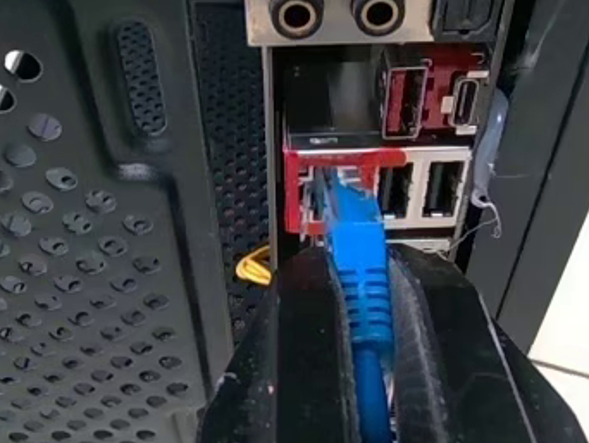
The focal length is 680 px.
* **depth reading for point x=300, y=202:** 12.7cm
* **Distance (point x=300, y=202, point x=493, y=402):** 6.8cm
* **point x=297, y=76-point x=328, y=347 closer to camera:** Point x=328, y=347
